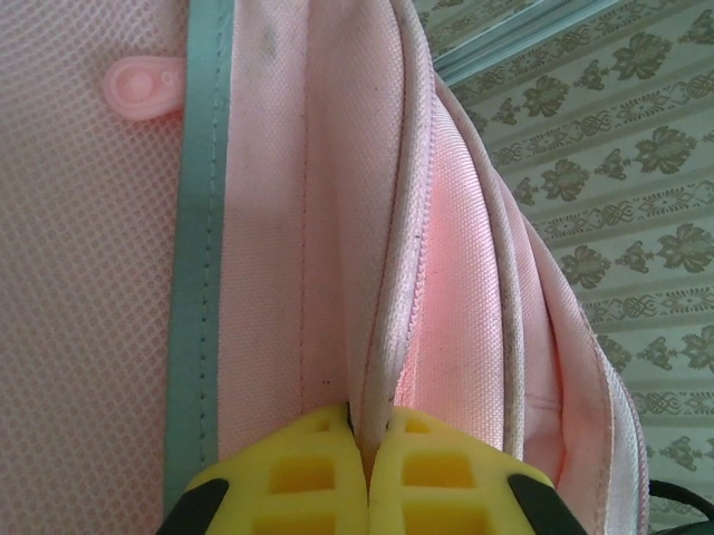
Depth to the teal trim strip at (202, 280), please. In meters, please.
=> 0.097 meters
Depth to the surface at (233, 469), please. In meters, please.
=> 0.065 meters
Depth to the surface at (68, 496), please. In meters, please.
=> 0.089 meters
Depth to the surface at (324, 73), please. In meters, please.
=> 0.098 meters
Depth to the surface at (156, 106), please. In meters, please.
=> 0.097 meters
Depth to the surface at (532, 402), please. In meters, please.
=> 0.131 meters
